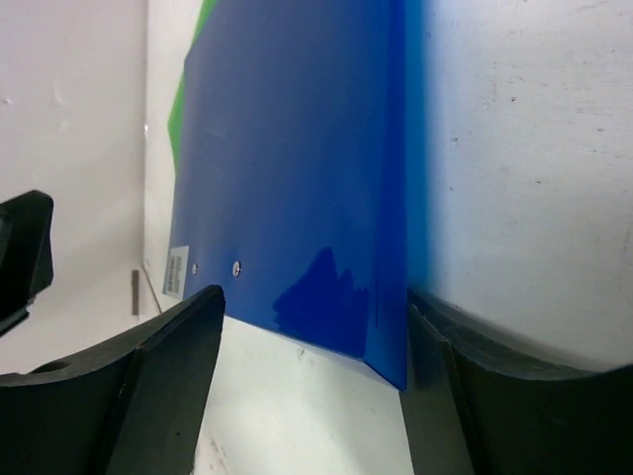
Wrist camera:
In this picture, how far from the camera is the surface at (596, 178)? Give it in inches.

Approximately 3.5 in

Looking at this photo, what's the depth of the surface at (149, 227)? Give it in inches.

Approximately 25.2 in

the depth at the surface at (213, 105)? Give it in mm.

Approximately 283 mm

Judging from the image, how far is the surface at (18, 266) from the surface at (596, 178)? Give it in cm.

Approximately 29.5 cm

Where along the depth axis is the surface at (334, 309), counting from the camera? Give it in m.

Approximately 0.138 m

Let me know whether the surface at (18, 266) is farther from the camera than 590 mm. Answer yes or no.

No

